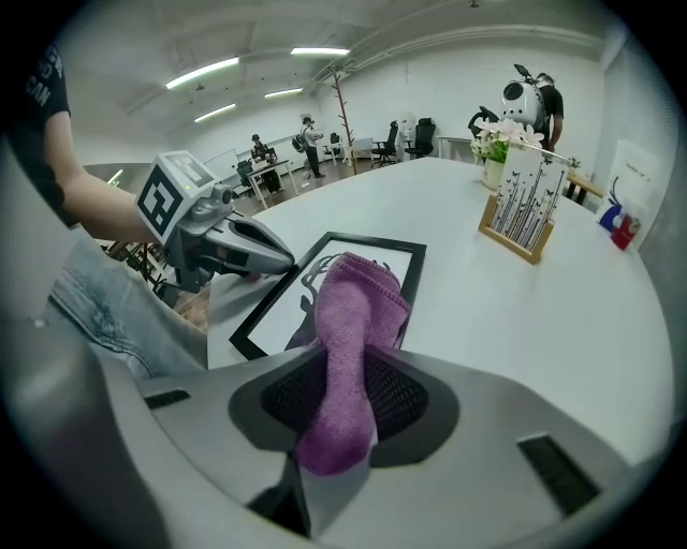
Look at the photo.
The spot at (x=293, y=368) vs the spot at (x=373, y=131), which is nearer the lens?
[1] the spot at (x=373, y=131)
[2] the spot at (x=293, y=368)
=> 2
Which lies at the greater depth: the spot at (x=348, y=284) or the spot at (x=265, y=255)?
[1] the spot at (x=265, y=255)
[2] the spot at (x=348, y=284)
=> 1
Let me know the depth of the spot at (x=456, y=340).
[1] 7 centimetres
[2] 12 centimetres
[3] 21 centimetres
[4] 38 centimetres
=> 2
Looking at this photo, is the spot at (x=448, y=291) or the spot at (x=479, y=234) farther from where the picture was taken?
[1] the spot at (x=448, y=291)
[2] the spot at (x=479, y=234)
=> 2
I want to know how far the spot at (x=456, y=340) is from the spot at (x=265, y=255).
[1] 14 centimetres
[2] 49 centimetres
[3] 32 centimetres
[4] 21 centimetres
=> 4
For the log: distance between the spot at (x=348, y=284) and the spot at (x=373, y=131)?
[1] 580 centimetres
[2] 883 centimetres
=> 1
